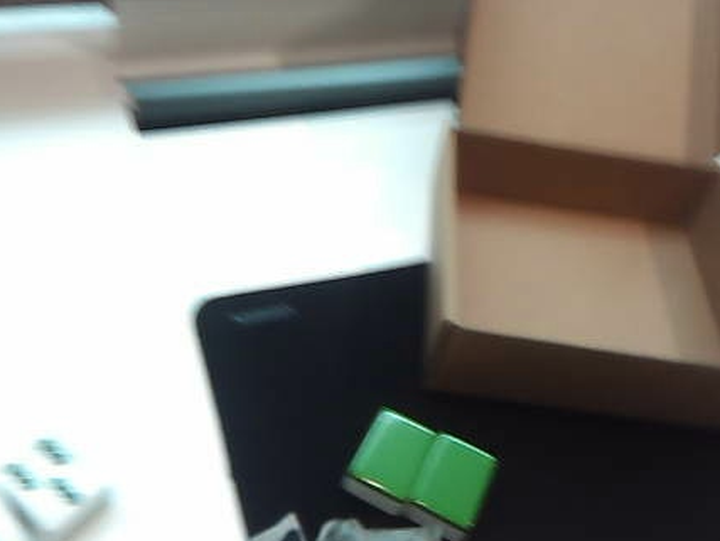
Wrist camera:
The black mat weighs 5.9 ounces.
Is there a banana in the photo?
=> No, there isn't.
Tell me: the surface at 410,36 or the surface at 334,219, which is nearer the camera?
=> surface at 334,219
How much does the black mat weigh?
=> The black mat weighs 5.9 ounces.
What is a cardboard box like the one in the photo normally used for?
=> It is normally used for storing, packing or shipping things.
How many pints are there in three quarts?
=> There are six pints in three quarts.
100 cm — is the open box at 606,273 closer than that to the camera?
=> Yes.
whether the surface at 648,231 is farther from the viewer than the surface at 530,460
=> Yes.
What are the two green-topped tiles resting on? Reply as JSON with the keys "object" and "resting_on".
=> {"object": "two green-topped tiles", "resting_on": "black mat"}
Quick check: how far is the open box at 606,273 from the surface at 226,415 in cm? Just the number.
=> 27.9
